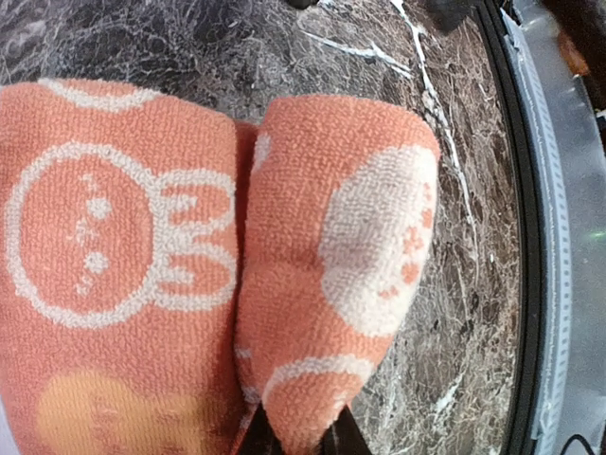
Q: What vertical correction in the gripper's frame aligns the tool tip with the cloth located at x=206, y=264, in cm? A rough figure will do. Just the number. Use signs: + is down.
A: -5
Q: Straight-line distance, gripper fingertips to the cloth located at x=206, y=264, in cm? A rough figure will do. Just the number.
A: 5
